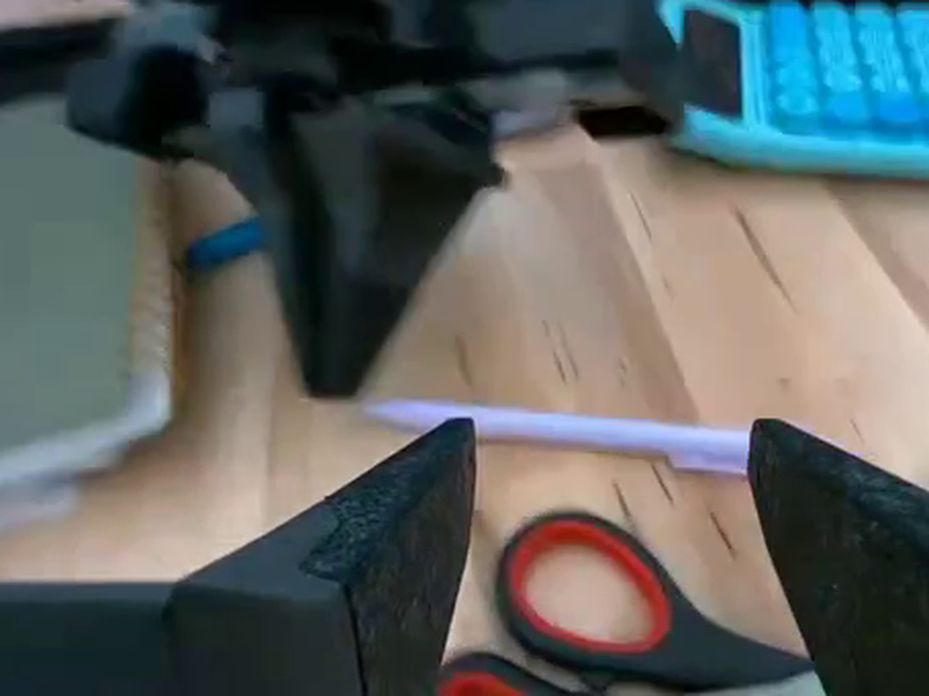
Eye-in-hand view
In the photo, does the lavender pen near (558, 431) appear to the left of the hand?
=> yes
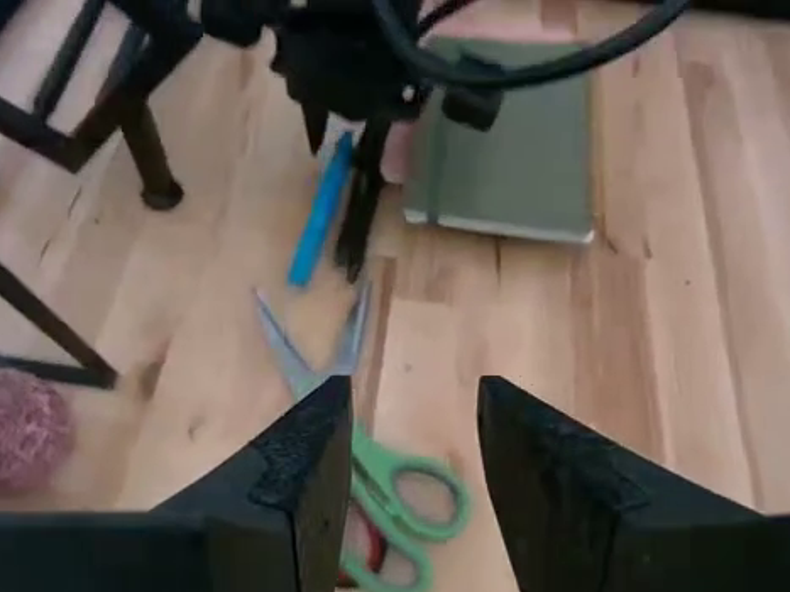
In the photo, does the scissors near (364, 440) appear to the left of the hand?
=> yes
